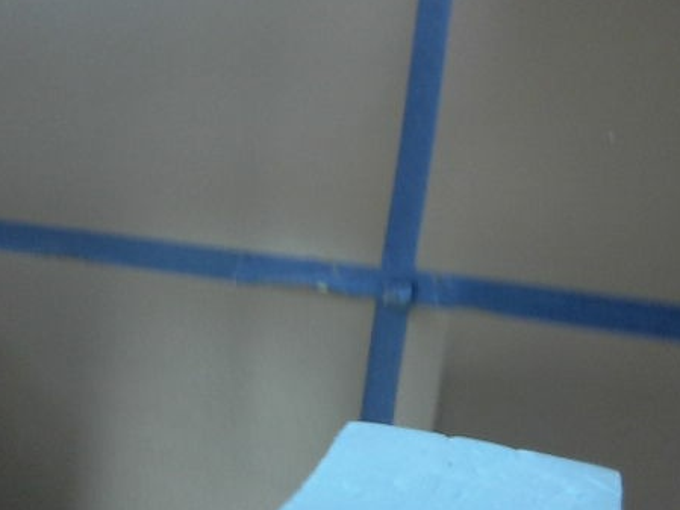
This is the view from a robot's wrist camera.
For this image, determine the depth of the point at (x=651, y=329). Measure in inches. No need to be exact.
8 in
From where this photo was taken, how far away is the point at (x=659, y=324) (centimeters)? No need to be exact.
19 cm
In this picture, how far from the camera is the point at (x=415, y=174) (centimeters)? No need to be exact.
21 cm
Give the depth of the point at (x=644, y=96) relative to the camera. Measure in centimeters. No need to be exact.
20 cm
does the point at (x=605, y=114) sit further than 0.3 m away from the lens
nope
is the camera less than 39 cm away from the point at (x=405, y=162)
yep
